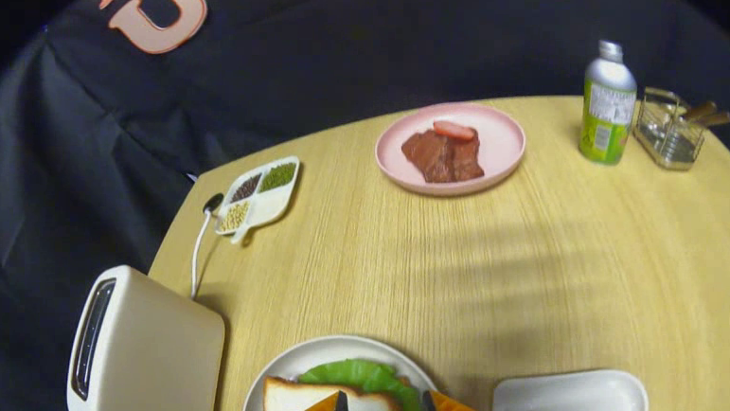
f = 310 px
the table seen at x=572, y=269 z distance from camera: 23.8 cm
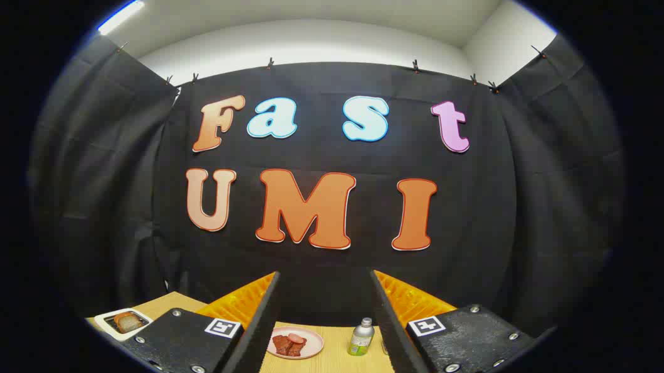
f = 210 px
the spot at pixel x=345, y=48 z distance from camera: 96.0 cm
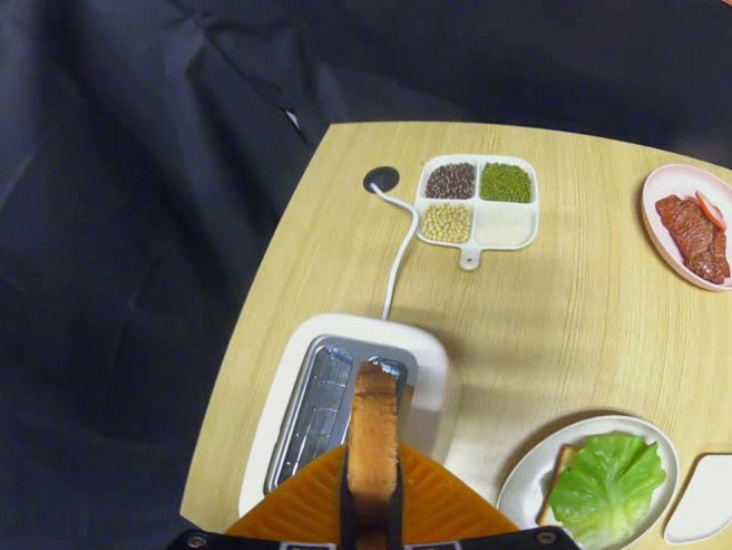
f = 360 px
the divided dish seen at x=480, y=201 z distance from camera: 44.2 cm
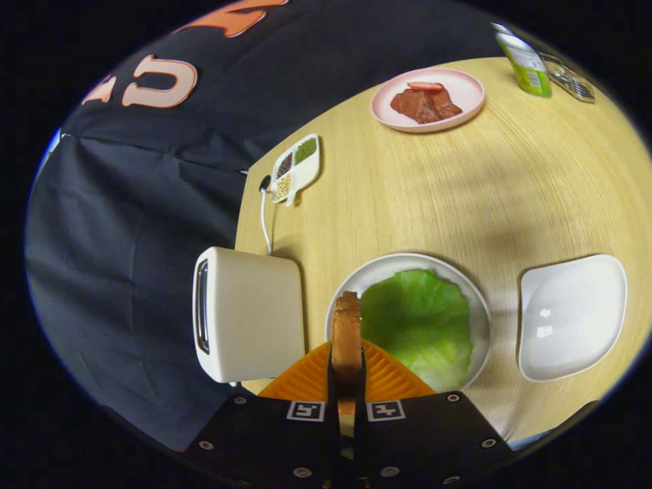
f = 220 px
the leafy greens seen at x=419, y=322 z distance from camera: 20.3 cm
